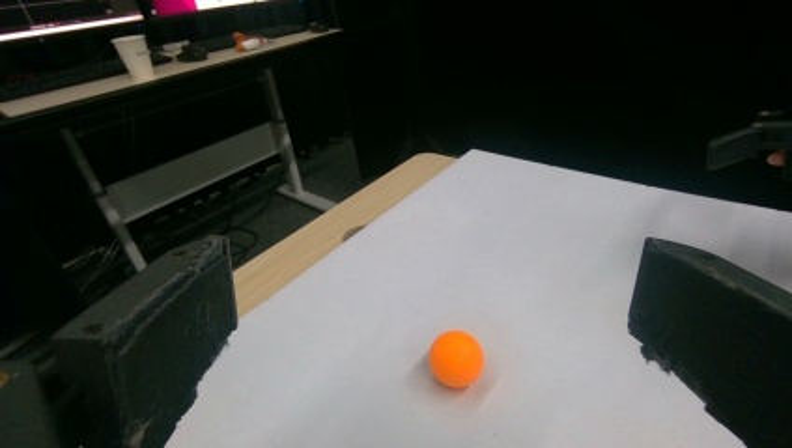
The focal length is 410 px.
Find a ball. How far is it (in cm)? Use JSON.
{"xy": [458, 361], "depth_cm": 28.4}
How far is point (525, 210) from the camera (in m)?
0.493
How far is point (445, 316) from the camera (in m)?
0.365
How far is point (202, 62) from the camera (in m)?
1.136
